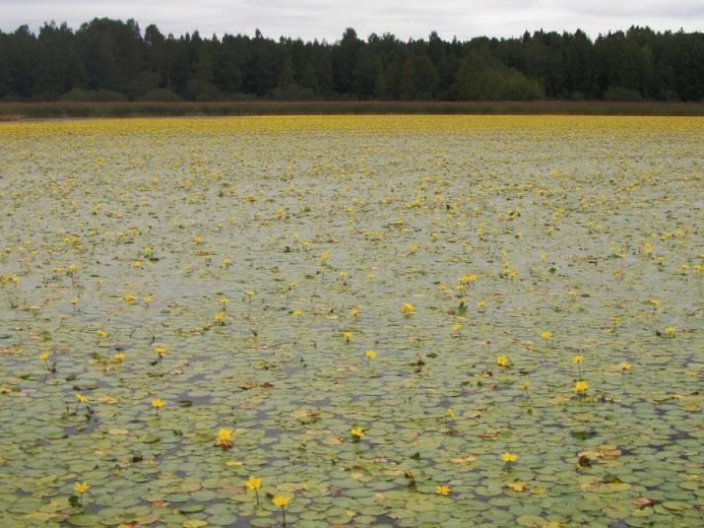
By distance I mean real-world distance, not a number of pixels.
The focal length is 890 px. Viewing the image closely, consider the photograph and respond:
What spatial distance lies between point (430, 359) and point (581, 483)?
2067mm

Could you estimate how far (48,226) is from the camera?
40.5 ft

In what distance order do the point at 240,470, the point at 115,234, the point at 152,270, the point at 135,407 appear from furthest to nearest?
the point at 115,234
the point at 152,270
the point at 135,407
the point at 240,470

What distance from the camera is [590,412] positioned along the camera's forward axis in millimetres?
5031

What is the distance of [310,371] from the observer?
585cm

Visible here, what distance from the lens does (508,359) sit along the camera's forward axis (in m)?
6.04

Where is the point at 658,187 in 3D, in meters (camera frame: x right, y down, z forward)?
(5.73, -1.43, 16.40)

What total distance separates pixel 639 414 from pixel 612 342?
149 centimetres

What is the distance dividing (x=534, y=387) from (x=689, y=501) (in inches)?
63.5

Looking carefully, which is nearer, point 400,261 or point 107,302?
point 107,302

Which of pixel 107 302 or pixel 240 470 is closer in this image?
pixel 240 470

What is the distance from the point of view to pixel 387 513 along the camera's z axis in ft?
12.7

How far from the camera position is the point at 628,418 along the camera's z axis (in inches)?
194

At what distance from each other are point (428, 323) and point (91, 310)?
9.36 ft

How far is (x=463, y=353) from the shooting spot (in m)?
6.20

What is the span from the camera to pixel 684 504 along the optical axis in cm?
389

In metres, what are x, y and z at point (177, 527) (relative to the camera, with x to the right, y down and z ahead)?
(-0.73, 1.11, 3.80)

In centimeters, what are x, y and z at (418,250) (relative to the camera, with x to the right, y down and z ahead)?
(77, -15, 1015)

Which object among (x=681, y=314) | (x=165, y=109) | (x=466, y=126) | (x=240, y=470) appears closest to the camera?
(x=240, y=470)

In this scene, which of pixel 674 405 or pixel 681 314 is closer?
pixel 674 405

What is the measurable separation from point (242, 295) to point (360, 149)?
18853mm

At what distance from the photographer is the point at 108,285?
8.54 m

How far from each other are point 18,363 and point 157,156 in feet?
62.6
